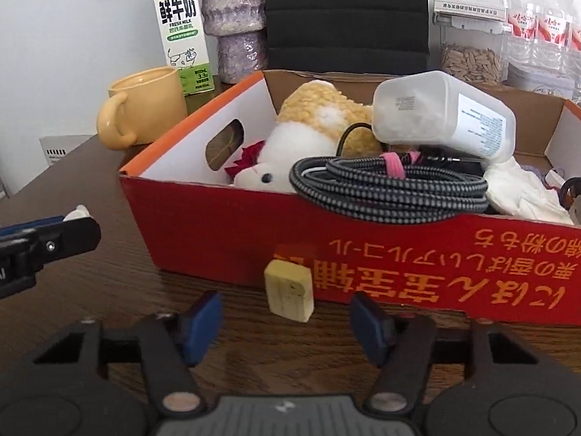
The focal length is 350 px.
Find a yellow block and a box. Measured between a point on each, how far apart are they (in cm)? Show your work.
Yellow block: at (289, 290), depth: about 16.8 cm
Box: at (381, 252), depth: about 15.2 cm
Difference in the image plane: about 4.5 cm
Depth difference = 16.8 - 15.2 = 1.6 cm
Total distance = sqrt(difference in the image plane^2 + depth difference^2) = sqrt(4.5^2 + 1.6^2) = 4.8 cm
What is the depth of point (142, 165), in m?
0.192
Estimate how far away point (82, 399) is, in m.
0.050
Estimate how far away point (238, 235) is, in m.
0.172
